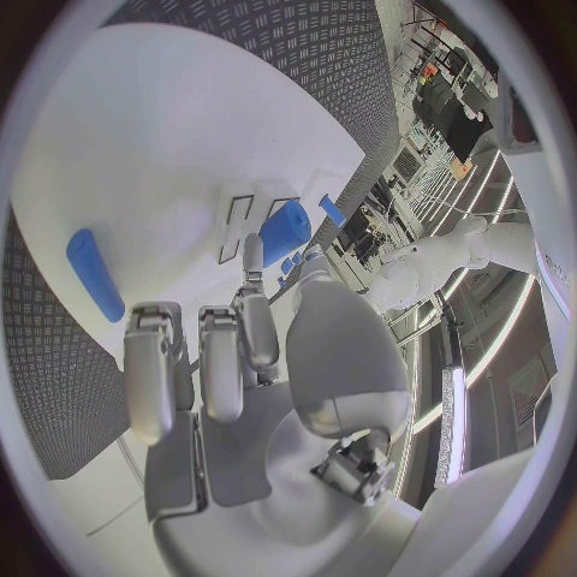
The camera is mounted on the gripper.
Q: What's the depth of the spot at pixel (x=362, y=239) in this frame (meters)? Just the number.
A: 1.740
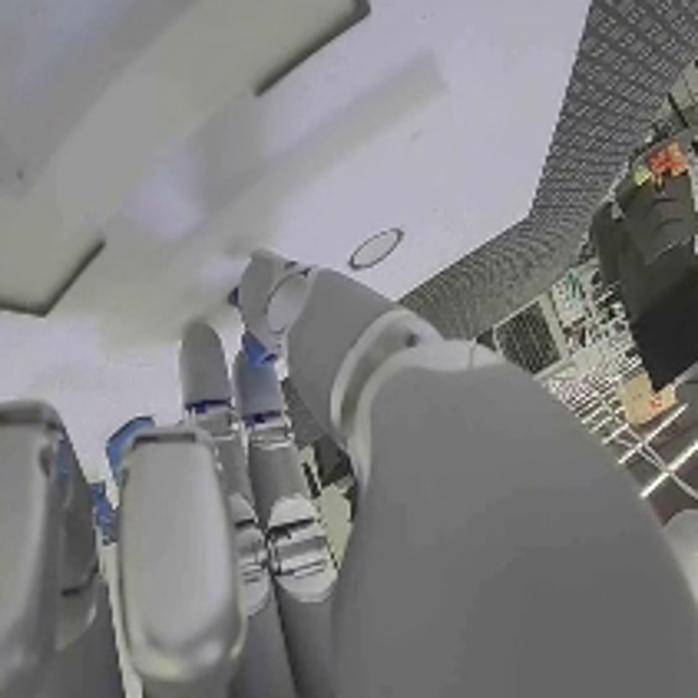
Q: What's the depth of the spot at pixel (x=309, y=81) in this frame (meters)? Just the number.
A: 0.081
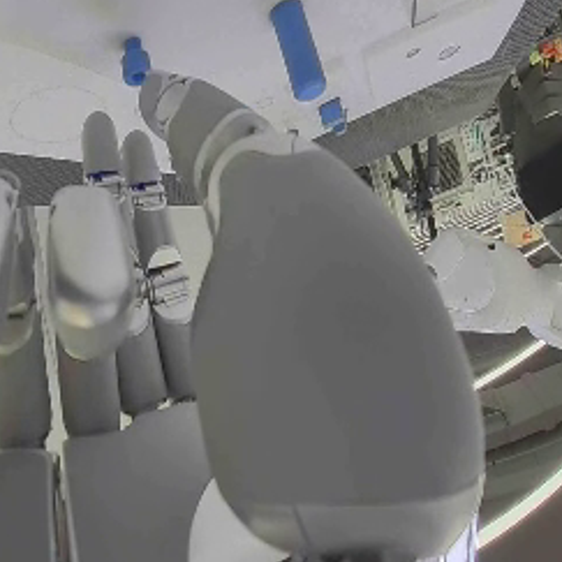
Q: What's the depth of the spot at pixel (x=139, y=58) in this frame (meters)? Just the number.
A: 0.111
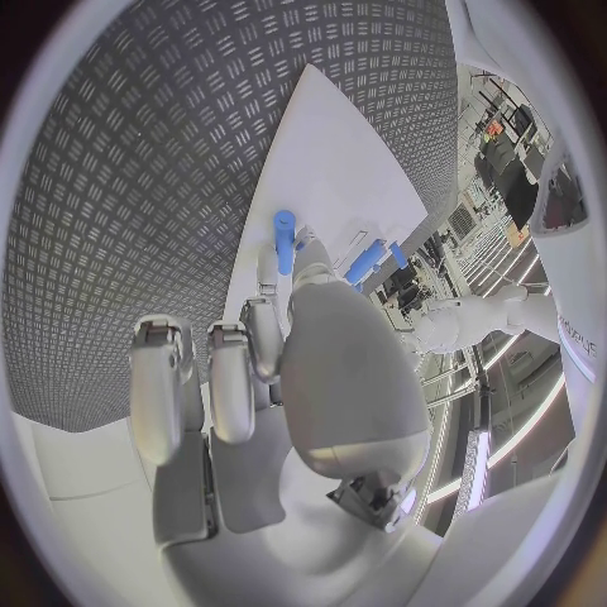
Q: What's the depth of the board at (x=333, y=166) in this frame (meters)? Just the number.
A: 0.100
